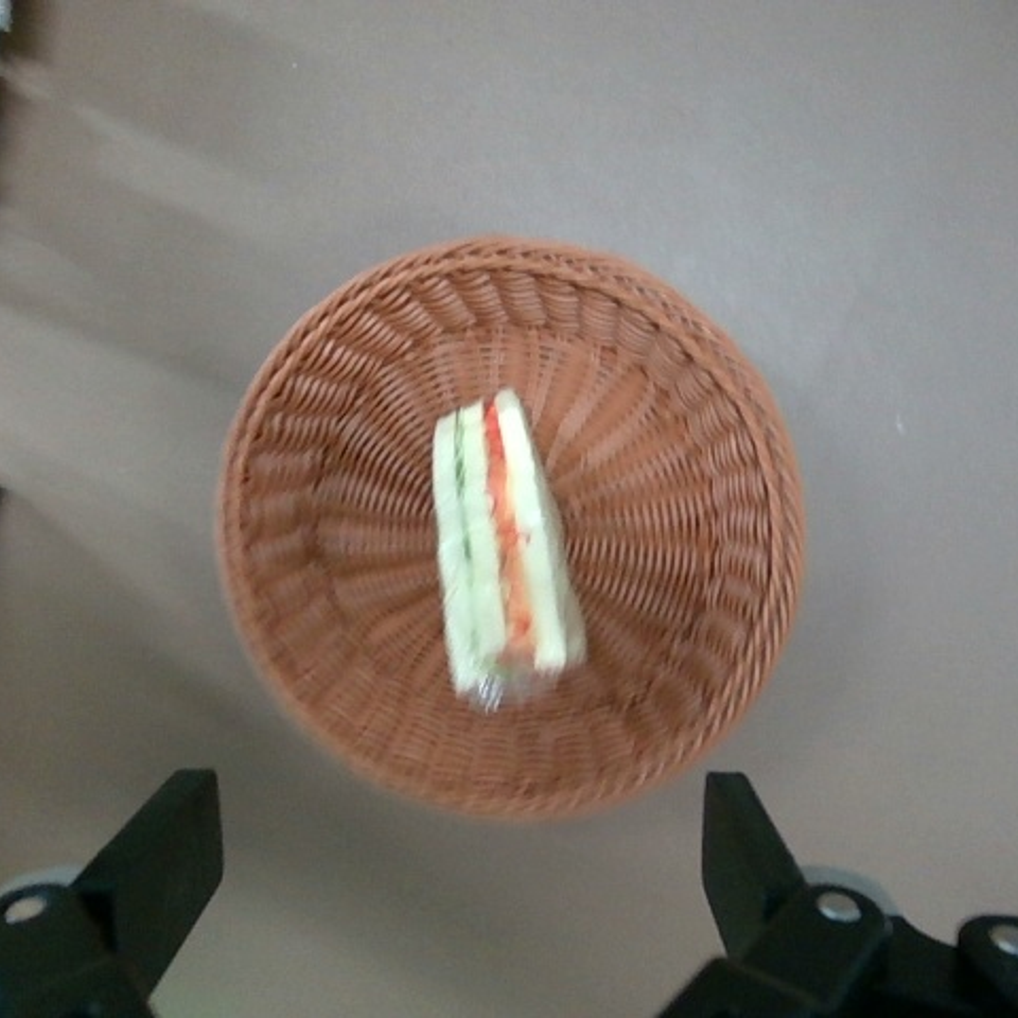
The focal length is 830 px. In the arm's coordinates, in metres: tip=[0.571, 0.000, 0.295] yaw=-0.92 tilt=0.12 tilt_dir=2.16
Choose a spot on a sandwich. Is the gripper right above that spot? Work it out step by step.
Sandwich: at (507, 554)
Where the gripper would land: (552, 566)
Offset right in the image ≈ -0.020 m
Offset up in the image ≈ 0.005 m
Image right, in the arm's axes = (cos(yaw), sin(yaw)) = (cos(-0.92), sin(-0.92)) = (0.606, -0.796)
Image up, in the arm's axes = (-sin(yaw), cos(yaw)) = (0.796, 0.606)
Move = offset right × image right + offset up × image up = -0.020 × (0.606, -0.796) + 0.005 × (0.796, 0.606) = (-0.008, 0.019) m
New position = tip + move = (0.571, 0.000) + (-0.008, 0.019) = (0.563, 0.019) m
Length of the move = √((-0.008)² + 0.019²) = 0.021 m
Lined up (within 0.02 m)? 0.021 ≥ 0.02, so no
